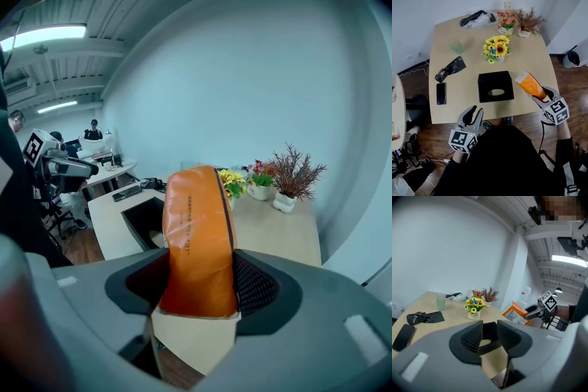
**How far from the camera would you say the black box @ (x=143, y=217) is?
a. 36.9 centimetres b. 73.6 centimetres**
a.

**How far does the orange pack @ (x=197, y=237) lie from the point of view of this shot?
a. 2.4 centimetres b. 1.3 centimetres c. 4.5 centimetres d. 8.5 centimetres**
d.

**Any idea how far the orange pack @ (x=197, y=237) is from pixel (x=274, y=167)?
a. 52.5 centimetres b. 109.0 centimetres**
a.

